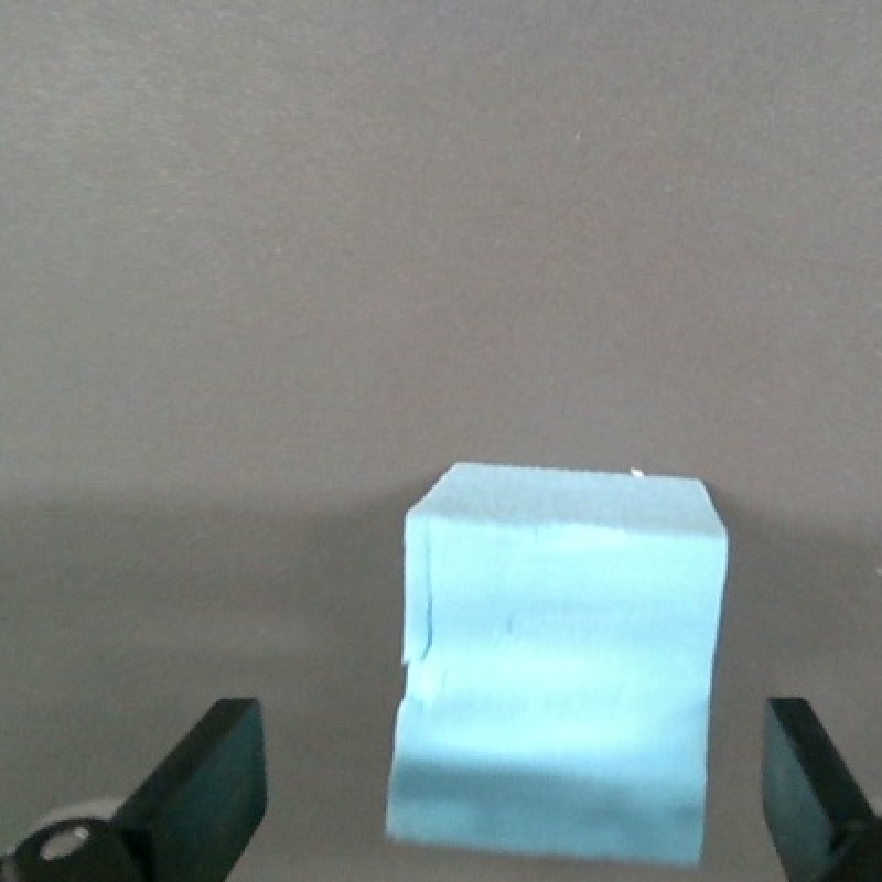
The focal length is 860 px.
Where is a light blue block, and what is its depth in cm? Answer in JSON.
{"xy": [563, 589], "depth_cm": 14.8}
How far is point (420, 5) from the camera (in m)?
0.192
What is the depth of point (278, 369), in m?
0.203
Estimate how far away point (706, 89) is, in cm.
19.3
